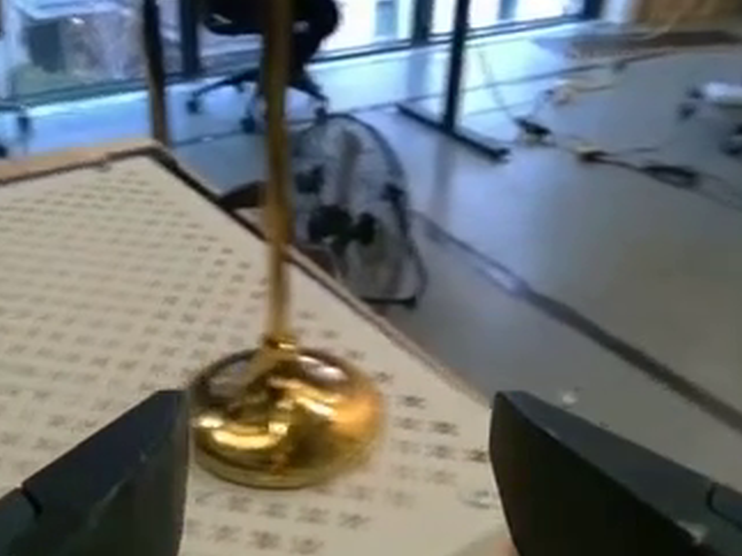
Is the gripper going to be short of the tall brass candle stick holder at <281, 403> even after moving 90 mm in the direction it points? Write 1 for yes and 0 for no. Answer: 1
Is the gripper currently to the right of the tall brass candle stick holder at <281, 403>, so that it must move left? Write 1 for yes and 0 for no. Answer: 1
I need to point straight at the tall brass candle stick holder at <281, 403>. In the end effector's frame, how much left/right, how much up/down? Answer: 11 mm left / 60 mm down
